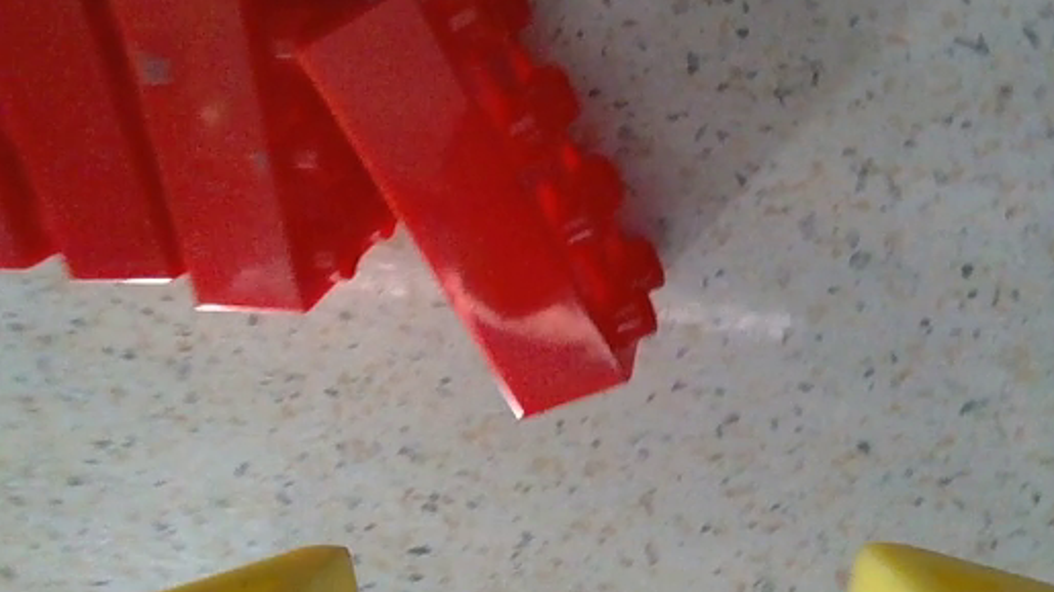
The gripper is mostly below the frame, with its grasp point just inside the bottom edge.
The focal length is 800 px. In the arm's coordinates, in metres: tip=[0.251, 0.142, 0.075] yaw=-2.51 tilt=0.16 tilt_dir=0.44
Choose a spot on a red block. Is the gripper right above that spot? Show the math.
Red block: pixel (455, 119)
Spot straight below the gripper: (651, 329)
Gap right in the picture ≈ -0.024 m
Gap up in the picture ≈ 0.046 m
Picture right, in the arm's axes = (cos(yaw), sin(yaw)) = (cos(-2.51), sin(-2.51)) = (-0.807, -0.590)
Picture up, in the arm's axes = (-sin(yaw), cos(yaw)) = (0.590, -0.807)
Move = gap right * picture right + gap up * picture up = -0.024 * (-0.807, -0.590) + 0.046 * (0.590, -0.807) = (0.047, -0.023) m
Goal = tip + move = (0.251, 0.142) + (0.047, -0.023) = (0.298, 0.119) m
Length of the move = sqrt(0.047^2 + (-0.023)^2) = 0.052 m
Lined up (within 0.02 m)? 0.052 >= 0.02, so no
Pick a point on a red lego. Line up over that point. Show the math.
Red lego: pixel (33, 7)
Spot straight below the gripper: (651, 329)
Gap right in the picture ≈ -0.082 m
Gap up in the picture ≈ 0.060 m
Picture right, in the arm's axes = (cos(yaw), sin(yaw)) = (cos(-2.51), sin(-2.51)) = (-0.807, -0.590)
Picture up, in the arm's axes = (-sin(yaw), cos(yaw)) = (0.590, -0.807)
Move = gap right * picture right + gap up * picture up = -0.082 * (-0.807, -0.590) + 0.060 * (0.590, -0.807) = (0.102, 0.000) m
Goal = tip + move = (0.251, 0.142) + (0.102, 0.000) = (0.353, 0.142) m
Length of the move = sqrt(0.102^2 + 0.000^2) = 0.102 m
Already lined up (within 0.02 m)? 0.102 >= 0.02, so no
